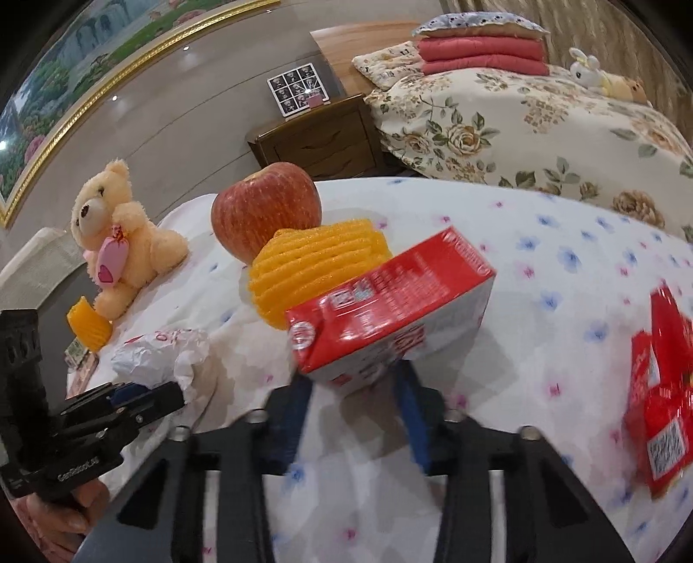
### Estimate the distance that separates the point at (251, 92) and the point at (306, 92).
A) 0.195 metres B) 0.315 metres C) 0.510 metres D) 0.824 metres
B) 0.315 metres

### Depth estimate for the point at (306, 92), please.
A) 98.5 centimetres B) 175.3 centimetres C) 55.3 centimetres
A) 98.5 centimetres

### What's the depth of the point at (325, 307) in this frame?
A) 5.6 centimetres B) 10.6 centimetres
B) 10.6 centimetres

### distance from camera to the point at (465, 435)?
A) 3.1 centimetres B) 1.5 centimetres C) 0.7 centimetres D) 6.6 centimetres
D) 6.6 centimetres

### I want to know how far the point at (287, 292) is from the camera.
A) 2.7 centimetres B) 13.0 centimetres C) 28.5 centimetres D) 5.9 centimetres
B) 13.0 centimetres

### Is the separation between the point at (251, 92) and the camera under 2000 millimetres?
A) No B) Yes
B) Yes

